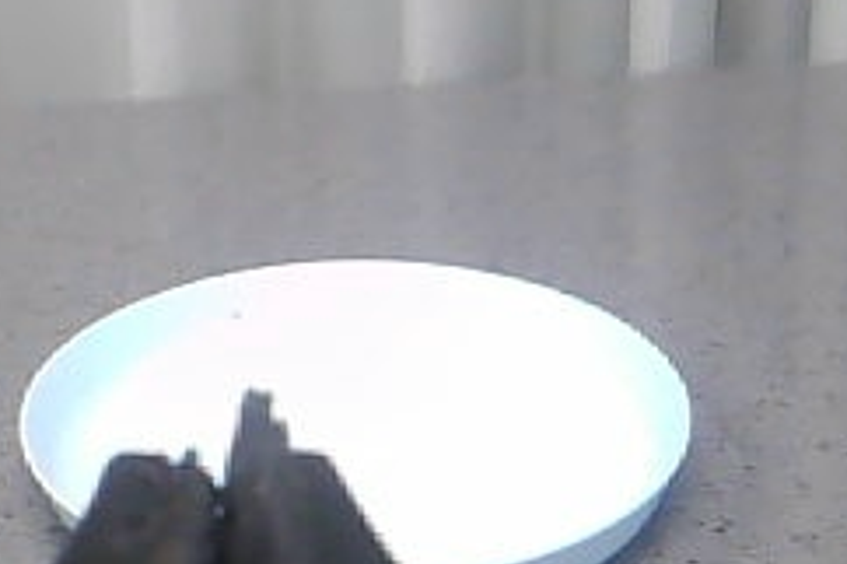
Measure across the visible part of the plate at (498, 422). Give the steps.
True size ≈ 17.9 cm
Edges: (65, 345), (661, 490)
Apparent size = √((661 - 65)² + (490 - 345)²) = 613 px
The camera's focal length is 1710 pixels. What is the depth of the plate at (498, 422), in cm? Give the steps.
Depth = focal length × true size / apparent size = 1710 × 17.9 / 613 = 49.9 cm
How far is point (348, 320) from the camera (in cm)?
55.2
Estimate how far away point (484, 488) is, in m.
0.468
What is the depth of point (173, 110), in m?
0.799
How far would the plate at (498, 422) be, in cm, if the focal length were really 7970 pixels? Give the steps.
Depth = focal length × true size / apparent size = 7970 × 17.9 / 613 = 232.7 cm
